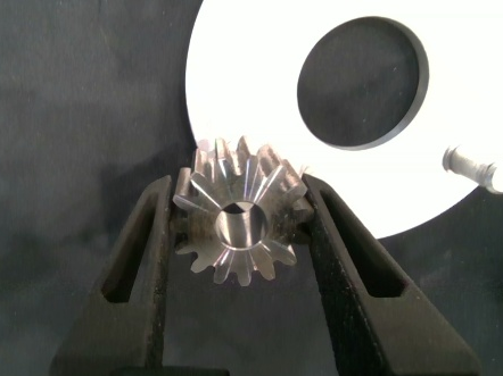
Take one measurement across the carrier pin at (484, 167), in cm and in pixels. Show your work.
Actual size ≈ 1.2 cm
Opposite edges: (481, 186), (487, 154)
Apparent size = √((487 − 481)² + (186 − 154)²) = 33 px
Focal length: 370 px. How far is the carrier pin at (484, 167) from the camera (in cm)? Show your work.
Distance from the camera = focal length × actual size / apparent size = 370 × 1.2 / 33 = 13.5 cm
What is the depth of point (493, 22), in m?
0.135
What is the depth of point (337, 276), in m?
0.086
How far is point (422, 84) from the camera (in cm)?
14.5
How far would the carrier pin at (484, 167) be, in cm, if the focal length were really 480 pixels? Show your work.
Distance from the camera = focal length × actual size / apparent size = 480 × 1.2 / 33 = 17.5 cm
